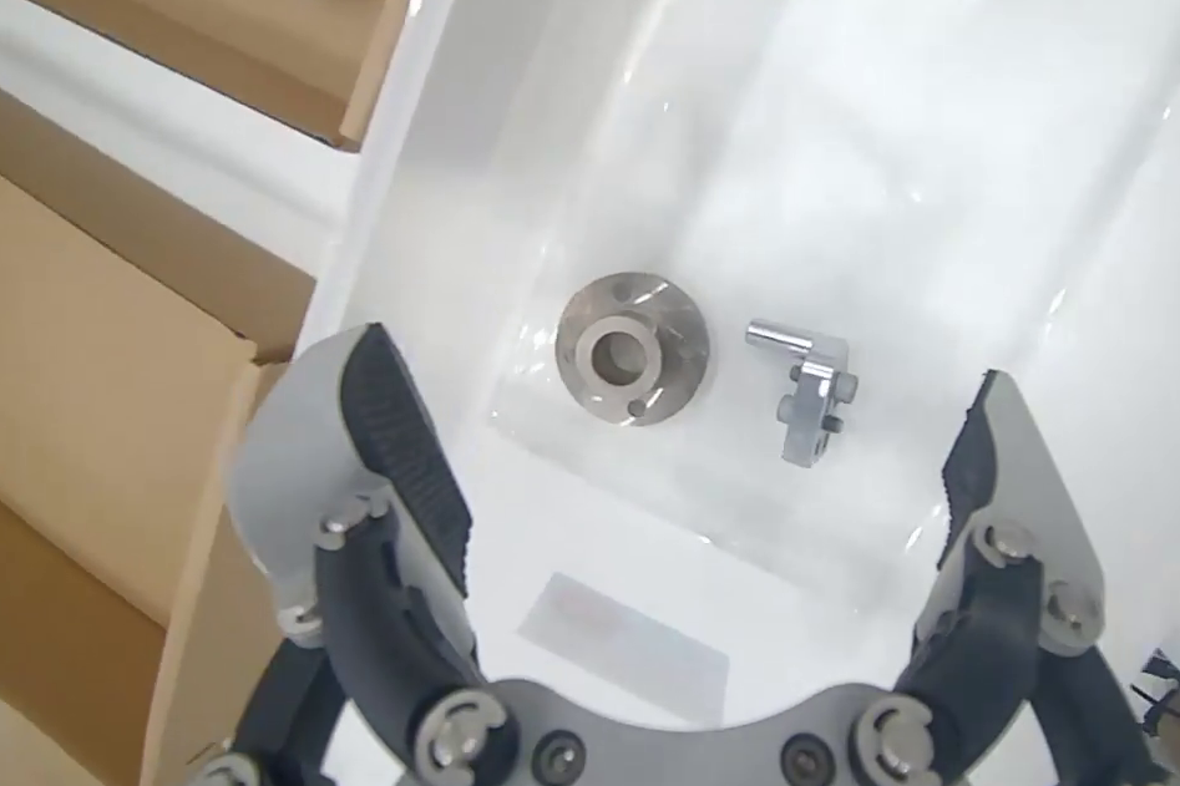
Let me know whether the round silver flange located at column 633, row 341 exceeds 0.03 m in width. Yes.
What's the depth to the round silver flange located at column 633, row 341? 0.202 m.
